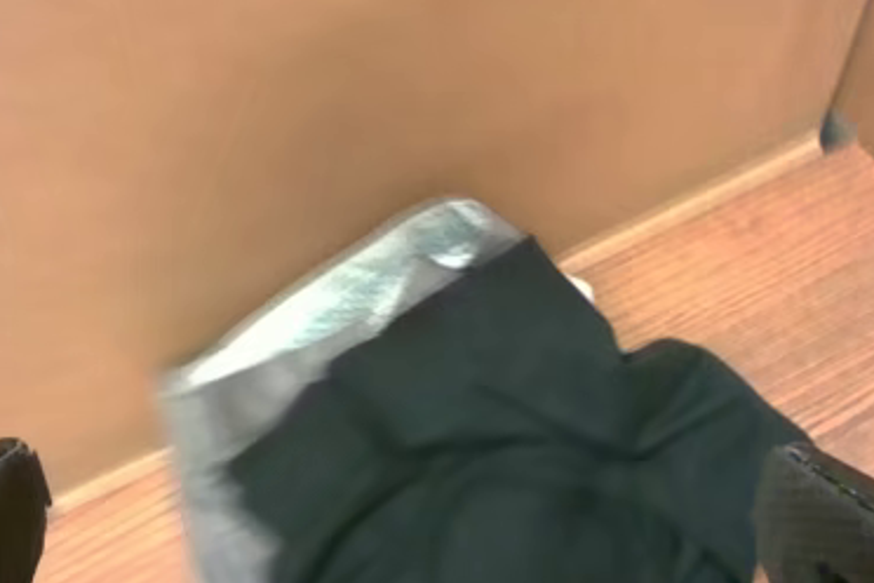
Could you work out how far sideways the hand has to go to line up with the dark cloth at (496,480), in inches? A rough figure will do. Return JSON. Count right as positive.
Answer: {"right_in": 2}
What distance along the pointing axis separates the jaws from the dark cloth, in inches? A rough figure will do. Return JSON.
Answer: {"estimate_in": 9}
